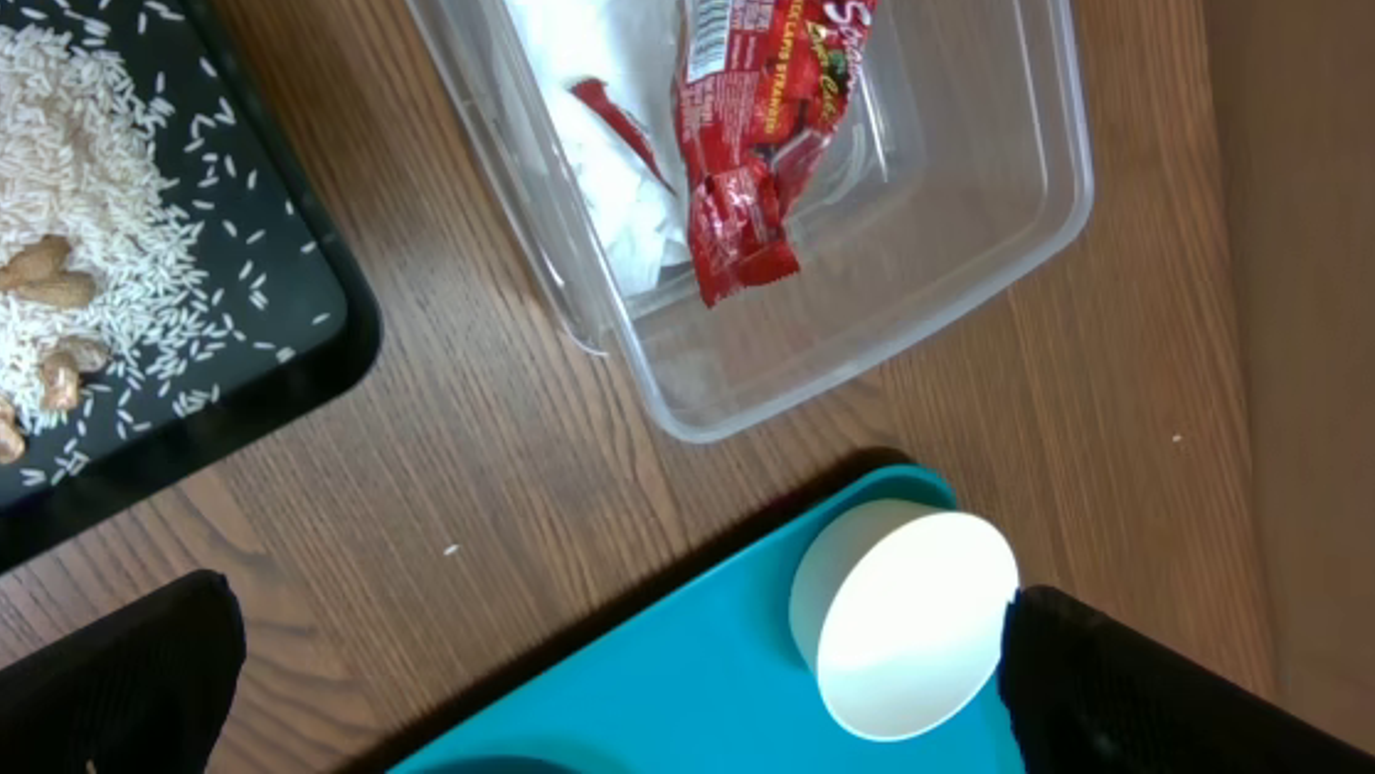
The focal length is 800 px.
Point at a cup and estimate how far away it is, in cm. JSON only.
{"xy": [903, 590], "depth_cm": 37.9}
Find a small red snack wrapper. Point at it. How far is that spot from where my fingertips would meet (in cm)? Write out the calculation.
Where the fingertips would meet: pixel (617, 617), depth ≈ 9.5 cm
Small red snack wrapper: pixel (777, 20), depth ≈ 26.7 cm
Ahead = object depth - fingertip depth = 26.7 - 9.5 = 17.2 cm
Right of the fingertips ≈ 5.2 cm
Down from the fingertips ≈ -13.8 cm
Total distance = √(ahead² + right² + down²) = √(17.2² + 5.2² + (-13.8)²) = 22.7 cm
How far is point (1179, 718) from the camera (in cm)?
6.6
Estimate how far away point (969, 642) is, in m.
0.40
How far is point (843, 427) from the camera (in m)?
0.40
